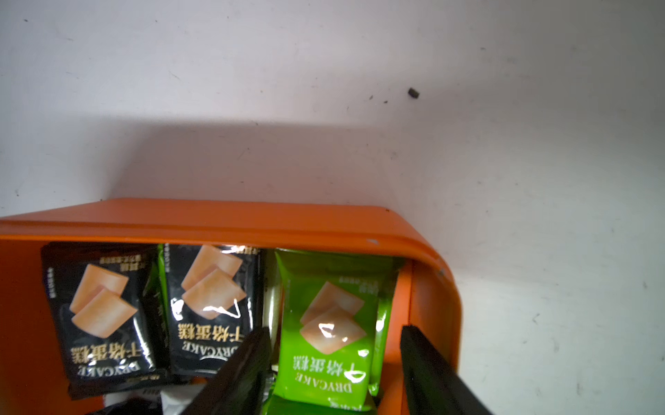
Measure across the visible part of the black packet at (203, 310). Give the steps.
True size ≈ 4.2 cm
Edge pixels: (167, 310), (262, 310)
Size in the image = 262 − 167 = 95 px
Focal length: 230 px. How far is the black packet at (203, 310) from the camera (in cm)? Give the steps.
Distance = focal length × true size / size in the image = 230 × 4.2 / 95 = 10.2 cm
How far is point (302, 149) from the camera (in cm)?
12.0
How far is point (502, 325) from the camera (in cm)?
13.3
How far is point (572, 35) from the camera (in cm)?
10.8
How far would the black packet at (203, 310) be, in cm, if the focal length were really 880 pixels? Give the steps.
Distance = focal length × true size / size in the image = 880 × 4.2 / 95 = 38.9 cm
